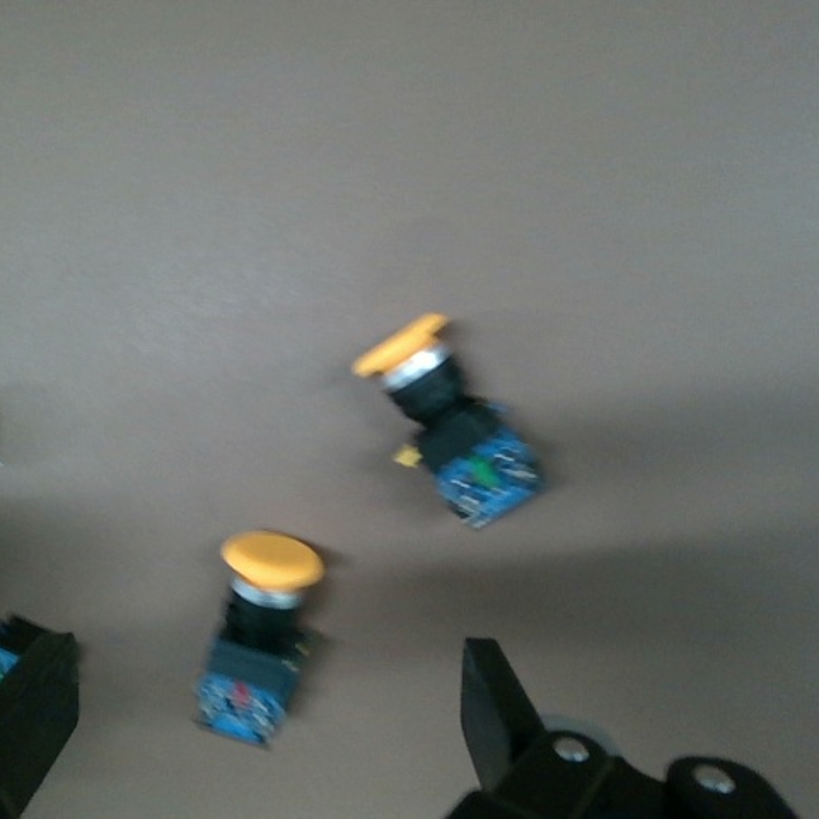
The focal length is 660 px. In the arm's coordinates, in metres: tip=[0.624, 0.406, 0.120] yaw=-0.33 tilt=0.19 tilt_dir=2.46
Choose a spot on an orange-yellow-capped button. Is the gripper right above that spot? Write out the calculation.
Orange-yellow-capped button: pixel (272, 562)
Where the gripper would land: (342, 537)
Error right in the picture ≈ -0.025 m
Error up in the picture ≈ -0.004 m
Picture right, in the arm's axes = (cos(yaw), sin(yaw)) = (cos(-0.33), sin(-0.33)) = (0.946, -0.324)
Picture up, in the arm's axes = (-sin(yaw), cos(yaw)) = (0.324, 0.946)
Move = error right × picture right + error up × picture up = -0.025 × (0.946, -0.324) + (-0.004) × (0.324, 0.946) = (-0.025, 0.004) m
Target = tip + move = (0.624, 0.406) + (-0.025, 0.004) = (0.599, 0.410) m
Length of the move = √((-0.025)² + 0.004²) = 0.025 m
Lined up (within 0.02 m)? 0.025 ≥ 0.02, so no
